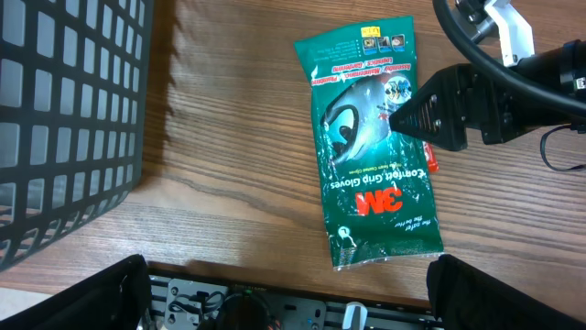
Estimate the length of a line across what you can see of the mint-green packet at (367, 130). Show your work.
Actual size ≈ 28.4 cm
Opposite edges: (352, 25), (387, 259)
Size in the image = √((387 - 352)² + (259 - 25)²) = 237 px
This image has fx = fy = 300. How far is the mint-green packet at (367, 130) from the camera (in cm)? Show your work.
Distance = focal length × actual size / size in the image = 300 × 28.4 / 237 = 35.9 cm
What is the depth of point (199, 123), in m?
0.382
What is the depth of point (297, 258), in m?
0.391
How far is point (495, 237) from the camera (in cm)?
38.6
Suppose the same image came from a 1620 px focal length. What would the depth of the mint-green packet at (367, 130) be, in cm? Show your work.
Distance = focal length × actual size / size in the image = 1620 × 28.4 / 237 = 194.1 cm
